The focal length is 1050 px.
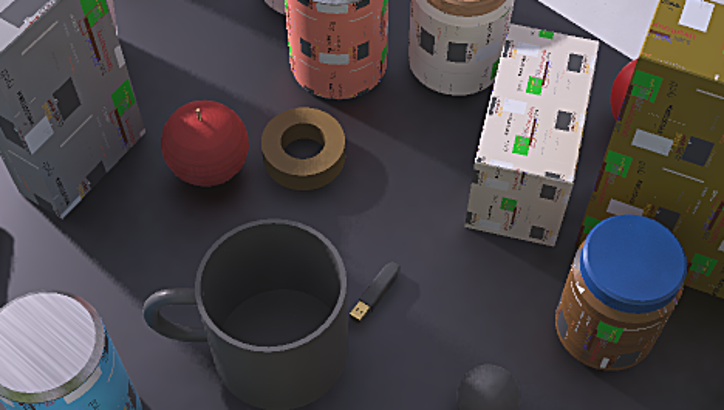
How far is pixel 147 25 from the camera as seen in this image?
84.3 centimetres

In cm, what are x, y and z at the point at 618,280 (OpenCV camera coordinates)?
(15.0, 4.4, 61.0)

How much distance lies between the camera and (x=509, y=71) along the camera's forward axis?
715 millimetres

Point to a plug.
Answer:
[375,291]

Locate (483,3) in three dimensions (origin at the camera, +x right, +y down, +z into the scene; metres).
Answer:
(0.083, -0.137, 0.722)

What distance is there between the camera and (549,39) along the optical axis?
730 mm

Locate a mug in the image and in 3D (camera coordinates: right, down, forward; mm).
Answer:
(266,307), at (-63, 68, 705)

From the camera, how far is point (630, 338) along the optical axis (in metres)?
0.64

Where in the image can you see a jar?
(621, 291)

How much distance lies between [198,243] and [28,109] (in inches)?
5.81

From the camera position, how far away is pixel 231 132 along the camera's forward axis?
0.73m

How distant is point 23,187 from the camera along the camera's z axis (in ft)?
2.43

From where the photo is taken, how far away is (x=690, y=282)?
2.332 ft

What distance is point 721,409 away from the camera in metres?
0.67

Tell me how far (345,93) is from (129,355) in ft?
0.82
